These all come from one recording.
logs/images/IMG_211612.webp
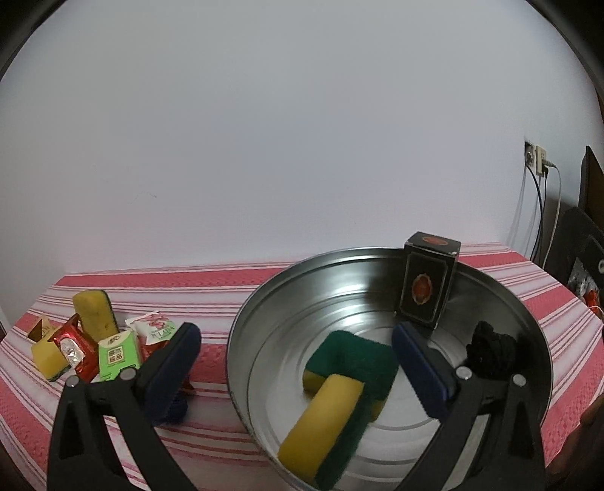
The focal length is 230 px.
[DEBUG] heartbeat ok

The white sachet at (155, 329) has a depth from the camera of 21.4 cm.
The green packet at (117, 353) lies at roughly 16.0 cm from the camera.
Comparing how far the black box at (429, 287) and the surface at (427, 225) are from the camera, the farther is the surface at (427, 225).
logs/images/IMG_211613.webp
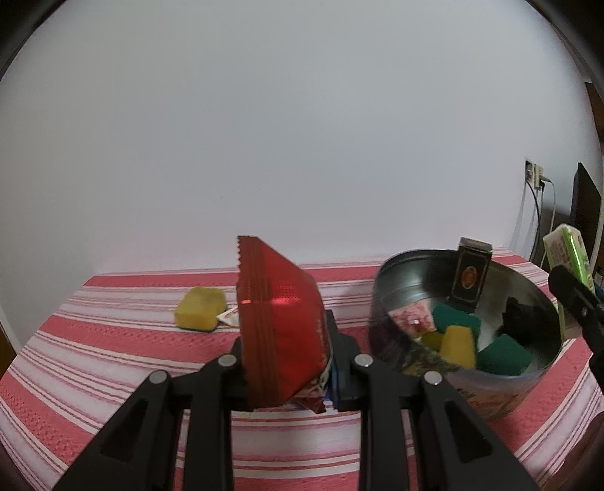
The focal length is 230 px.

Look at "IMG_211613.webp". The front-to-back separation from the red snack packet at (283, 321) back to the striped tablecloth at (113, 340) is 13.8 cm.
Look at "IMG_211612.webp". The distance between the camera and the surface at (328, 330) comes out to 23.3 cm.
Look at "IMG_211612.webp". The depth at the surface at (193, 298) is 30.0 cm.
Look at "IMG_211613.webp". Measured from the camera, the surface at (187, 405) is 6.7 cm away.
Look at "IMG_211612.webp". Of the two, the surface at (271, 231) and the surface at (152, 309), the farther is the surface at (271, 231).
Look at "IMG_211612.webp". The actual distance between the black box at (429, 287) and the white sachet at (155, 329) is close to 29.3 cm.
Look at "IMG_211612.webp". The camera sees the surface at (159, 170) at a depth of 32.1 cm.
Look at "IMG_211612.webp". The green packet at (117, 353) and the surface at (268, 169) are 32.3 cm apart.
